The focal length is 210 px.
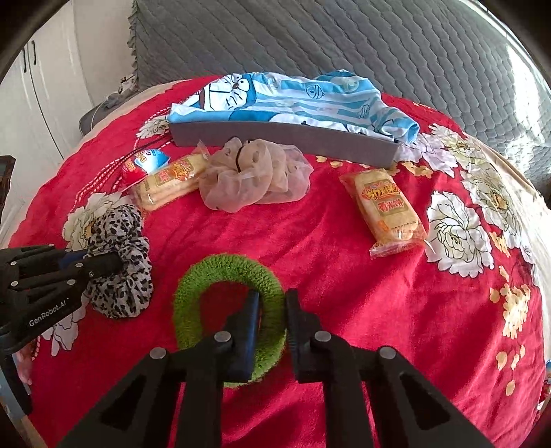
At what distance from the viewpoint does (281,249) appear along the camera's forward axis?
0.514 ft

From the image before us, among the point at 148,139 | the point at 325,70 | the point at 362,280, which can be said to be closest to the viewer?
the point at 362,280

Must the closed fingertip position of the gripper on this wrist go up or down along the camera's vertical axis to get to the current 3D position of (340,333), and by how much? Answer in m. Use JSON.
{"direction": "down", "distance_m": 0.018}

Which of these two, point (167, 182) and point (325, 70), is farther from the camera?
point (325, 70)

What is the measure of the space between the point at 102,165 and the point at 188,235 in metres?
0.234

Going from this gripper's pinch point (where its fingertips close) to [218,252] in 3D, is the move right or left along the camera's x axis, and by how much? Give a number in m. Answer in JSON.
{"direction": "left", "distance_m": 0.043}

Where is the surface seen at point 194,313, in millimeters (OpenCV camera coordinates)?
(-47, 44, 115)

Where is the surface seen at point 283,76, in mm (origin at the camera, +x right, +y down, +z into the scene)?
(20, -328, 329)

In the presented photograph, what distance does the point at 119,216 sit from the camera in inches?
5.27

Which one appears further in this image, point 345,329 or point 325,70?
point 325,70

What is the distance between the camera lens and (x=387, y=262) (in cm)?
13.8

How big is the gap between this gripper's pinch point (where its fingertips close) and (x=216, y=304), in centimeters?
3.9

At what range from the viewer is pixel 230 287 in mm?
139

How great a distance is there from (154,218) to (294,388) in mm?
188

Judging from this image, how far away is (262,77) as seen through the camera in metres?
0.331

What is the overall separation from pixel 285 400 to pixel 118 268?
13.9 cm

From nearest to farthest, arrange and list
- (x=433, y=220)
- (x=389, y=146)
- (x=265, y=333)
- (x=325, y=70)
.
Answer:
1. (x=265, y=333)
2. (x=433, y=220)
3. (x=389, y=146)
4. (x=325, y=70)

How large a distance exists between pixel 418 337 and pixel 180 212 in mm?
226

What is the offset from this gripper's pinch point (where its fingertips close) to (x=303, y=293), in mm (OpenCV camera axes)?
(19, -1, 8)

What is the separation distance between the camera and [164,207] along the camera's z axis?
0.628 ft

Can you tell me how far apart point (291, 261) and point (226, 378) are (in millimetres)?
101

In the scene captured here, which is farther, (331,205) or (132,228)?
(331,205)

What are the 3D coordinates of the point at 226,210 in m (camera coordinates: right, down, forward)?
(-0.037, -0.024, 0.163)

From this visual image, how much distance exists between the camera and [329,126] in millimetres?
202

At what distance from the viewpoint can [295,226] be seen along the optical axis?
168 mm

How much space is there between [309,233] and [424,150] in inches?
9.66

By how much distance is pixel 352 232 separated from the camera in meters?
0.161
